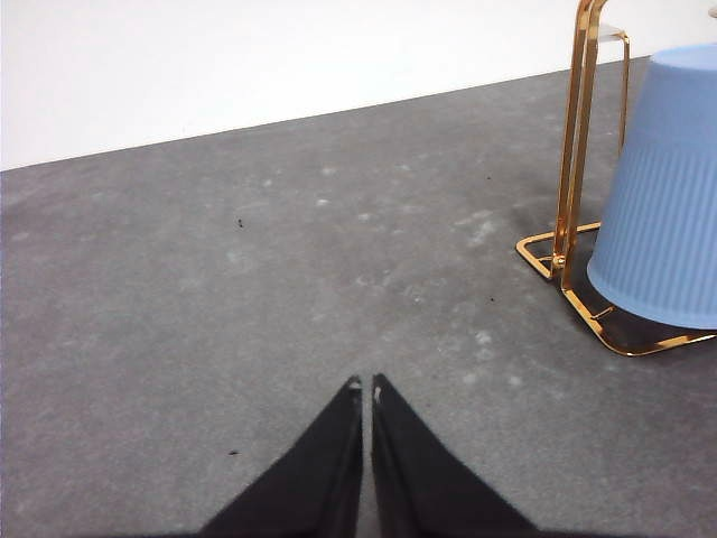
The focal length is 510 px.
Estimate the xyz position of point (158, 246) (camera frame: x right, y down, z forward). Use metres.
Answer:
(-0.180, -0.020, 0.441)

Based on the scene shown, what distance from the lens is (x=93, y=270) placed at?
0.417 m

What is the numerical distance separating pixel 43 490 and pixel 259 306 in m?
0.156

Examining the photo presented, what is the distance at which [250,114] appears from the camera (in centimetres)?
68.0

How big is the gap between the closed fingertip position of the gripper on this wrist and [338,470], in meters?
0.040

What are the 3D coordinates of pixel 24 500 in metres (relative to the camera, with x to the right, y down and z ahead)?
(-0.165, 0.111, 0.244)

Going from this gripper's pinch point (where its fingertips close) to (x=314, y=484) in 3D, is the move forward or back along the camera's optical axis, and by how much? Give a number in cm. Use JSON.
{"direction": "back", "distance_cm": 4.5}

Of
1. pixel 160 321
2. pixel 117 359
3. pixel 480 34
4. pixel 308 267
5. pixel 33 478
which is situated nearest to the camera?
pixel 33 478

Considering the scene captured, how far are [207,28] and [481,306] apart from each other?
50.2cm

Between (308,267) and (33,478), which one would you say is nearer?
(33,478)

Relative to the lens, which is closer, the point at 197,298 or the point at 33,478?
the point at 33,478

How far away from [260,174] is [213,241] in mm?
139

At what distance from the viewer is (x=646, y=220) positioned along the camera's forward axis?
22.8 cm

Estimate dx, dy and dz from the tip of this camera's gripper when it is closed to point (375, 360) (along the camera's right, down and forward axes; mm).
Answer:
(4, 23, 174)

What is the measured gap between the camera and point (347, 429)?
0.095 meters

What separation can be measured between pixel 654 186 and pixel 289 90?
546 mm

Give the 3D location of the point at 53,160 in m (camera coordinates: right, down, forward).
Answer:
(-0.402, -0.139, 0.655)

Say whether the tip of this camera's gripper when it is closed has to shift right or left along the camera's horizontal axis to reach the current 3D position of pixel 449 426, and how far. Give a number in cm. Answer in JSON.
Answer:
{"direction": "right", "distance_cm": 4.0}

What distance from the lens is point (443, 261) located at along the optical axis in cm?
37.4

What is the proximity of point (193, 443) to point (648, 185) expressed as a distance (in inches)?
9.80

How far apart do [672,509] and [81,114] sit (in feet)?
2.310

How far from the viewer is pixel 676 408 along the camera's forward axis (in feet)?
0.813

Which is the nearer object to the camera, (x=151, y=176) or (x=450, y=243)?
(x=450, y=243)

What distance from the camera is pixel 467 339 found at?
304 mm

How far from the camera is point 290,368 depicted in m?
0.299

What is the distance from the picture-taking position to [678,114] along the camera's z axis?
20.3 cm

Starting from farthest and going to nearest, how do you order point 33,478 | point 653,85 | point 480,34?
point 480,34, point 33,478, point 653,85
